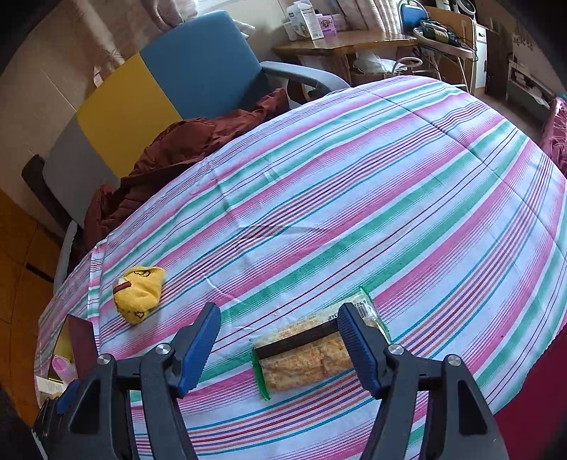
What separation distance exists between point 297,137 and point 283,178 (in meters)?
0.089

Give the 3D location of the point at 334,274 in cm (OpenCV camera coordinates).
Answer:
(5.0, 2.4, 18.9)

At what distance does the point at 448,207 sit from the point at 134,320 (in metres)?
0.378

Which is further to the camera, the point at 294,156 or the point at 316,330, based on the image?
the point at 294,156

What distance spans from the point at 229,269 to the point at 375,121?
0.977 ft

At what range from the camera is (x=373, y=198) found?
0.693 feet

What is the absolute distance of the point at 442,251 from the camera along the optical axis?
0.159m

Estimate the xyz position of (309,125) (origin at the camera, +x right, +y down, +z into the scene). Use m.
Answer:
(0.049, -0.195, 0.309)

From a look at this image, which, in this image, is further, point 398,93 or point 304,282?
point 398,93

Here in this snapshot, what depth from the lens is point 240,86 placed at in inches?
26.40

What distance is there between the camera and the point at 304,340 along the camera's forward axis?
15.1 centimetres

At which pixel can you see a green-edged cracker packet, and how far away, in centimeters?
(304, 357), 14.5 centimeters

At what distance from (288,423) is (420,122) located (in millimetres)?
408

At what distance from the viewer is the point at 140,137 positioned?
0.661m

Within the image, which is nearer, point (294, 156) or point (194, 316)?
point (194, 316)

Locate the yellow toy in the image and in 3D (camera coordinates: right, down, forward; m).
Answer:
[140, 294], at (-0.163, 0.055, 0.215)

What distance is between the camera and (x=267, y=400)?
144mm

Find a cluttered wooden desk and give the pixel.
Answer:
(340, 46)

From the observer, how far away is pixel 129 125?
60.8cm

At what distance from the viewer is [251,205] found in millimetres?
265
